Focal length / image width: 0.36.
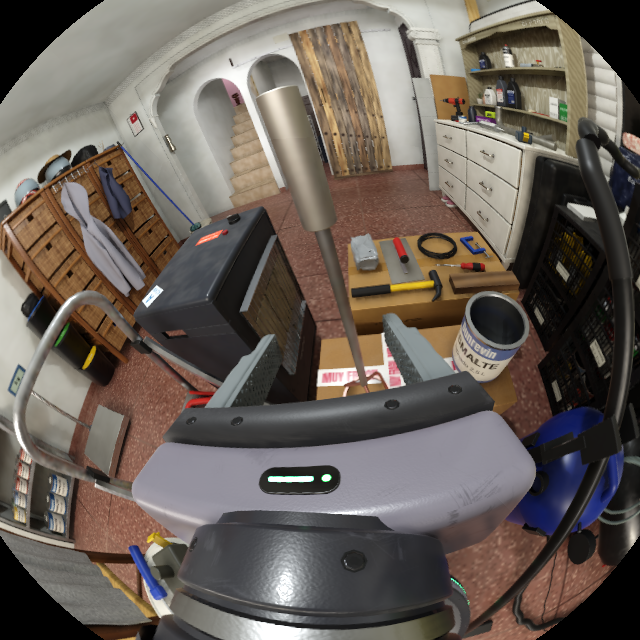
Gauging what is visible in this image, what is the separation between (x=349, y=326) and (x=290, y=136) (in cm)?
24.1

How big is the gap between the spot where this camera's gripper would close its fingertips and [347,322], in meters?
0.128

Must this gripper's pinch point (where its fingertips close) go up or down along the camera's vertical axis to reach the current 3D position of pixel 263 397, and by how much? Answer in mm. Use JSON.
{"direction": "down", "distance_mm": 34}

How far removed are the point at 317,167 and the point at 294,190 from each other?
27 mm

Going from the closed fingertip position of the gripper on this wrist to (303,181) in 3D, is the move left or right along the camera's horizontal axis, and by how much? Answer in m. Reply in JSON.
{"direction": "left", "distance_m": 0.021}

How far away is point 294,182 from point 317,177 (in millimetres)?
19

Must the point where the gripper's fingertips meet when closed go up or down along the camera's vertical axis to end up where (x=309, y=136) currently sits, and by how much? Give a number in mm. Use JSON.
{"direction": "up", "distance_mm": 154}

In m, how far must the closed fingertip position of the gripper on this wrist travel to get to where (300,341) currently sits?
0.709

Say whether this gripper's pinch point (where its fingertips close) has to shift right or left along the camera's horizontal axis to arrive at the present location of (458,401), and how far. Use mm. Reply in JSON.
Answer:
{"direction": "right", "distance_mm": 32}

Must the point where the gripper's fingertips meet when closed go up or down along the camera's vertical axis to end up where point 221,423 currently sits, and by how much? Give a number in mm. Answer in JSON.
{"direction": "down", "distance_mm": 21}

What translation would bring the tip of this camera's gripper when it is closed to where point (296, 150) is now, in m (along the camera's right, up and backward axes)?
(-0.026, 0.142, 0.043)

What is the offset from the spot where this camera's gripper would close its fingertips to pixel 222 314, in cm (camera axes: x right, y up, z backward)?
(-20.3, 2.6, -25.3)

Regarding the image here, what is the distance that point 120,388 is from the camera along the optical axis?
133.0cm

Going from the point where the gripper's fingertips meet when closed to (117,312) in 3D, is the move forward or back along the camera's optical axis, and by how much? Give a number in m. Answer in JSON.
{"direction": "forward", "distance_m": 0.153}

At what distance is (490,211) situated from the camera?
1019 mm

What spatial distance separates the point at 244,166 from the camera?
2.999 metres

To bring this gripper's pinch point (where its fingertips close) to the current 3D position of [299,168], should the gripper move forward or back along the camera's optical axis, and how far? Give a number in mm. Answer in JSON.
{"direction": "back", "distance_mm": 32}

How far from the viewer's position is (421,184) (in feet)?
6.949

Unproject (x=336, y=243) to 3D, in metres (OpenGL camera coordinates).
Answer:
(0.124, 0.574, -1.678)

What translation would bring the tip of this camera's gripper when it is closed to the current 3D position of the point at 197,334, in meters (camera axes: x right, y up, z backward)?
(-0.300, -0.020, -0.315)
